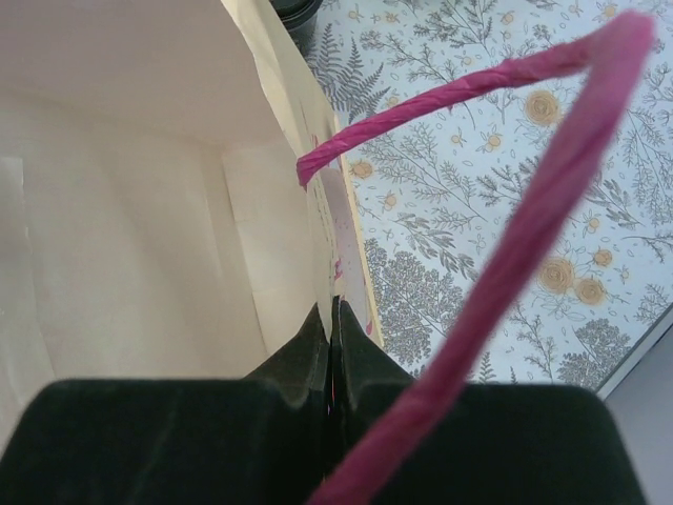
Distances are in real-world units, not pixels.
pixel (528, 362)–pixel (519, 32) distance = 14.2 inches
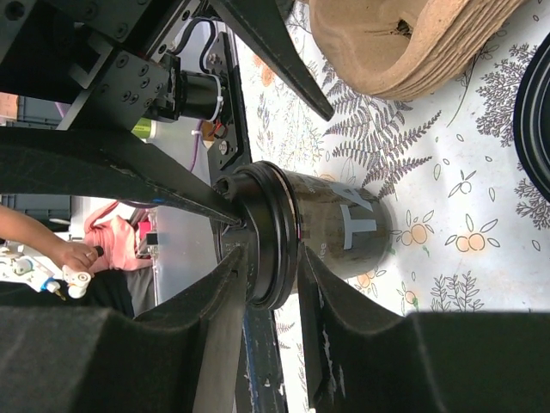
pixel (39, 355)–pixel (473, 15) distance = 6.7 inches
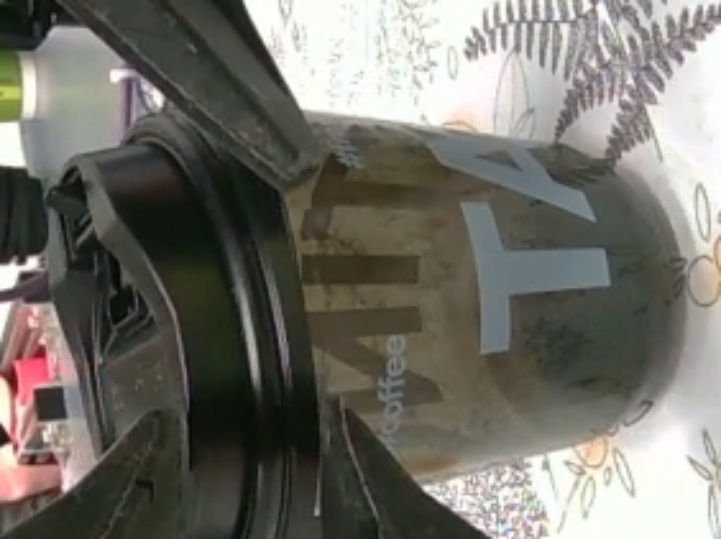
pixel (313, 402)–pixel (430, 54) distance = 6.2 inches
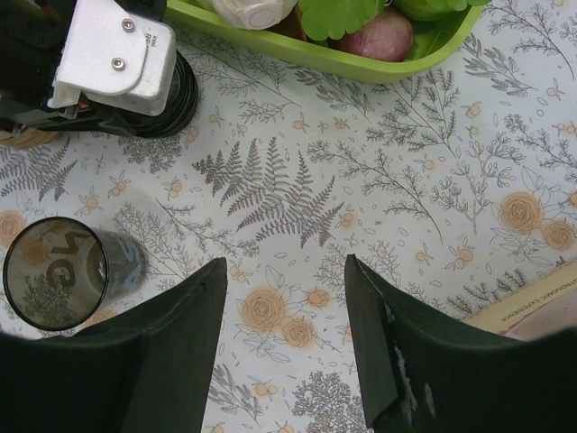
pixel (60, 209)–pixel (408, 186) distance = 14.3 inches
